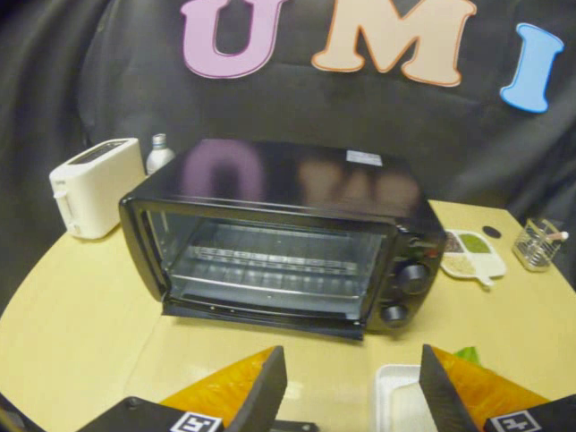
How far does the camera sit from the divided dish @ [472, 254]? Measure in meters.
0.468 meters.
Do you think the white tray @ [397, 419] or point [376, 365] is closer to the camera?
The white tray @ [397, 419].
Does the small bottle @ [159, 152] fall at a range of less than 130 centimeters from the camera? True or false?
True.
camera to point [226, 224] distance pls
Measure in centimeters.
50.0 centimeters.
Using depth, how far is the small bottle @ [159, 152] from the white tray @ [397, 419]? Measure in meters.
0.592 meters.
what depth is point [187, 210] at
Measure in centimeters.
26.3 centimeters.
